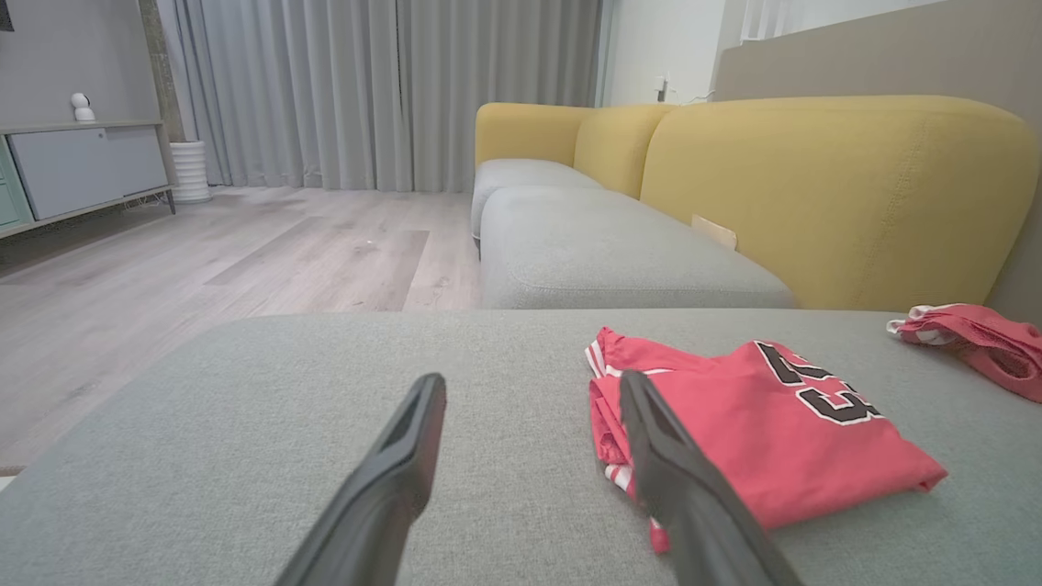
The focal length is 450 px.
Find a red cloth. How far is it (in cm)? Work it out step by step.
Position in the image: (1029, 362)
Endpoints: (985, 375), (1010, 321)
Apparent size = √((1010 - 985)² + (375 - 321)²) = 60 px
True size ≈ 5.8 cm
Depth = focal length × true size / apparent size = 450 × 5.8 / 60 = 43.5 cm
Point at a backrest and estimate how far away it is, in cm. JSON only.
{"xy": [870, 190], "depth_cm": 72.1}
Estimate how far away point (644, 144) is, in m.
1.720
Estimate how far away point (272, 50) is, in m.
3.162
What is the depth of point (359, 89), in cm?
333.8
